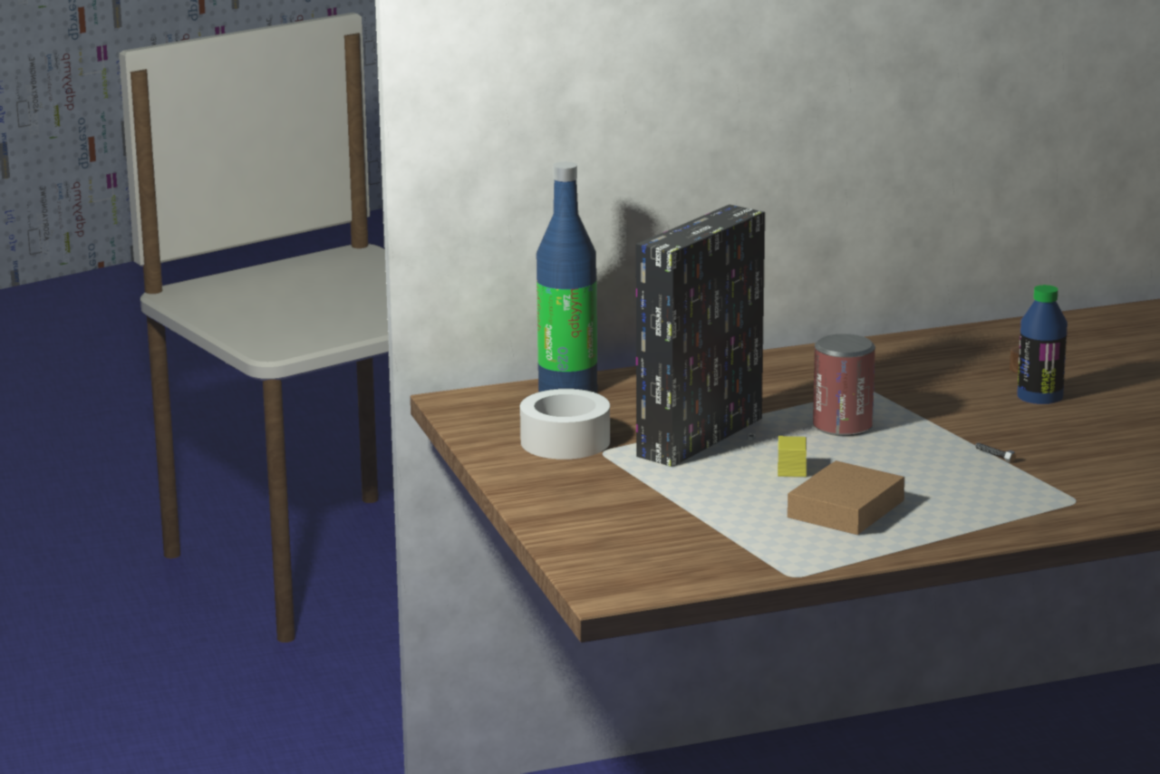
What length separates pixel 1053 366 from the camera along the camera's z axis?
3408 millimetres

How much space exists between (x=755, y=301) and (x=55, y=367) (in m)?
2.327

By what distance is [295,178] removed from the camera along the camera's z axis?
172.85 inches

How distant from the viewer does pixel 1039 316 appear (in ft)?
11.128

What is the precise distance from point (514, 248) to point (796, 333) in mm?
430

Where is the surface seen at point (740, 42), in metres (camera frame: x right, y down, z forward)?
(0.208, -0.446, 3.502)

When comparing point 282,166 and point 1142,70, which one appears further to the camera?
point 282,166

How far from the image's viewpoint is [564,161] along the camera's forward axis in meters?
3.390

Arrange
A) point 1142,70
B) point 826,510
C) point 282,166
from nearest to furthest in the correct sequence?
point 826,510, point 1142,70, point 282,166

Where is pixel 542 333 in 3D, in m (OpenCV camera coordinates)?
(-0.048, -0.068, 3.435)

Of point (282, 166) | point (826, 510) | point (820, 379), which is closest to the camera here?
point (826, 510)

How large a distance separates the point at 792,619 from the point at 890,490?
75.9 cm

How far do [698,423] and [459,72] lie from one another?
541mm

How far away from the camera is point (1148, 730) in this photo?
12.715 ft

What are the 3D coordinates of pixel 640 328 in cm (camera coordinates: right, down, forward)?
(7.1, -6.9, 321.1)

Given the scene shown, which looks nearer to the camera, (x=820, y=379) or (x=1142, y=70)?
(x=820, y=379)

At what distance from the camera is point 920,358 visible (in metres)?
3.581

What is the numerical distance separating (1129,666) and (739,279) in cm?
114.5

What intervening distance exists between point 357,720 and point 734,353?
0.964 m

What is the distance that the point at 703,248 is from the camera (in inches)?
125.84

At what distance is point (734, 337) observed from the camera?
10.804ft

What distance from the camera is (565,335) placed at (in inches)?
134.61
